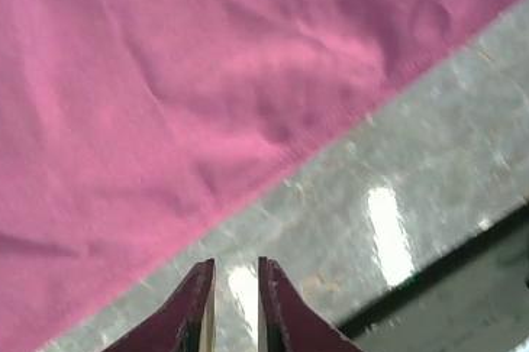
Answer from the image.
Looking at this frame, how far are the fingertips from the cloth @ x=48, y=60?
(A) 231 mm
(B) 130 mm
B

